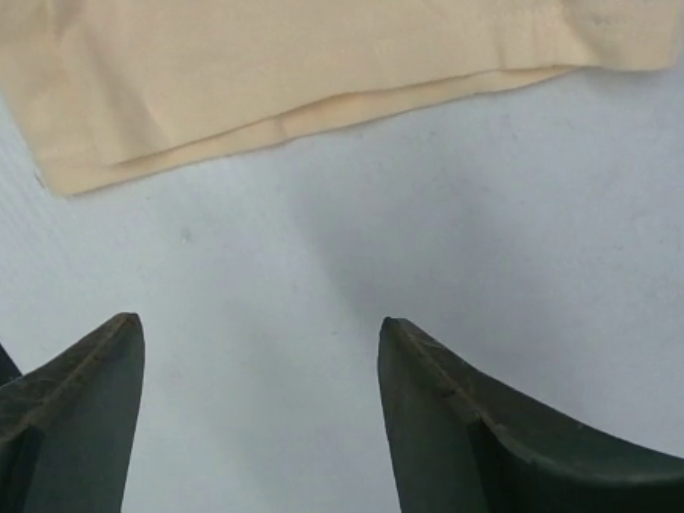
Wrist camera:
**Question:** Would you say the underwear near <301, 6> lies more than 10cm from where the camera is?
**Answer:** Yes

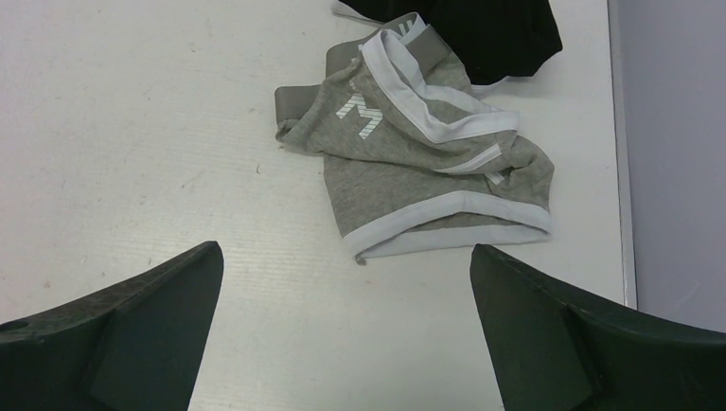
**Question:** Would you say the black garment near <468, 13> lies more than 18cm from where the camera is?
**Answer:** Yes

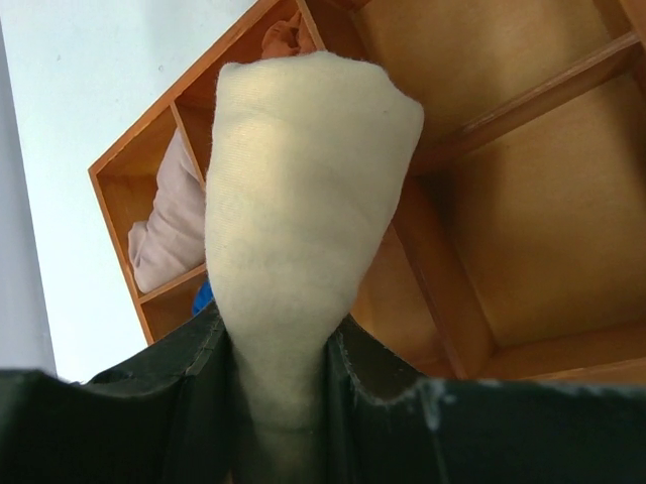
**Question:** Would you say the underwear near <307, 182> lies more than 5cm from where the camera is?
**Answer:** Yes

